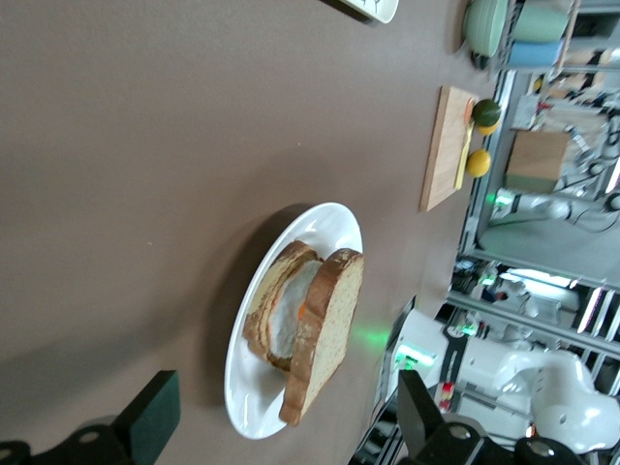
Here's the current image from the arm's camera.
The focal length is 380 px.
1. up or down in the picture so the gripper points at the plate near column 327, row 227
Up.
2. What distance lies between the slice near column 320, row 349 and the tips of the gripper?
146 mm.
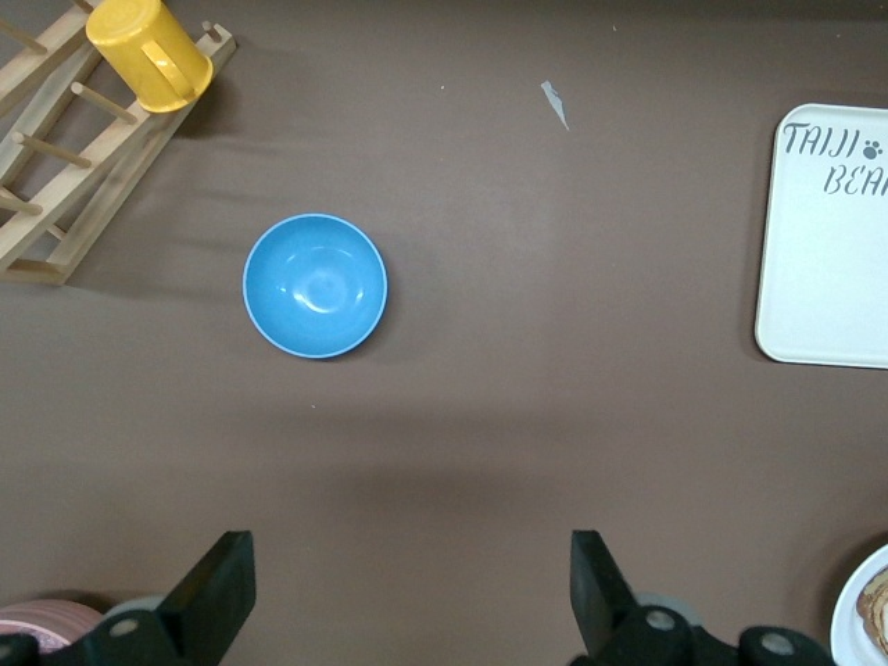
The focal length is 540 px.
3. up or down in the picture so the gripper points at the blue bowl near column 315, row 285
Up.
